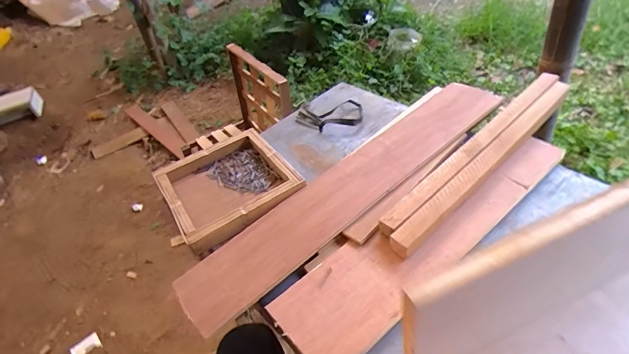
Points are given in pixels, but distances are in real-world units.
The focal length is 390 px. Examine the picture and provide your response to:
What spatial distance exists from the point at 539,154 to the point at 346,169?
1.107 ft

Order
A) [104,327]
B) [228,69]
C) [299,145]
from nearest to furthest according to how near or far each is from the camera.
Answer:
1. [299,145]
2. [104,327]
3. [228,69]

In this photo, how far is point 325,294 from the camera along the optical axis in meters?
0.544

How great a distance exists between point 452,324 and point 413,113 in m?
0.465

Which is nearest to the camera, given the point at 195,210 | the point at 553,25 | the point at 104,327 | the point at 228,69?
the point at 195,210

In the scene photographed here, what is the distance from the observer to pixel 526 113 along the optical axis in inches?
28.42

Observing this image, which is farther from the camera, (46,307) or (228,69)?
(228,69)

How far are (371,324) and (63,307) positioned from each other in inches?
56.61

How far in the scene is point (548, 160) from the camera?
664 mm

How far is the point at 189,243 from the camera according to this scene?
0.648 metres

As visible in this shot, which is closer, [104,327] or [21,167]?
[104,327]

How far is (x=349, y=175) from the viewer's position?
0.700 meters

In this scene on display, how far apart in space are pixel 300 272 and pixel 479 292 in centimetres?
24.9

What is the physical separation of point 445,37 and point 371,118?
1.929 metres

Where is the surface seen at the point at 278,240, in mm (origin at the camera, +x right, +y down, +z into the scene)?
(-58, 103, 626)

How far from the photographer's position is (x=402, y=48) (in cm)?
215.3

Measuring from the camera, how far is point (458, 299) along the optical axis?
0.482 m

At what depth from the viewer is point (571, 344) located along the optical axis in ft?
1.449

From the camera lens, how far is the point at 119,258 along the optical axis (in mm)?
1574

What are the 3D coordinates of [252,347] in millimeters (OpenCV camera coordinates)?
(-120, 331, 754)

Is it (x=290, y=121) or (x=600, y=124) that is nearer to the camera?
(x=290, y=121)

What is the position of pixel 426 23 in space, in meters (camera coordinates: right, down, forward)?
(0.752, -1.034, 2.594)

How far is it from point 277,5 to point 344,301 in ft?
8.097
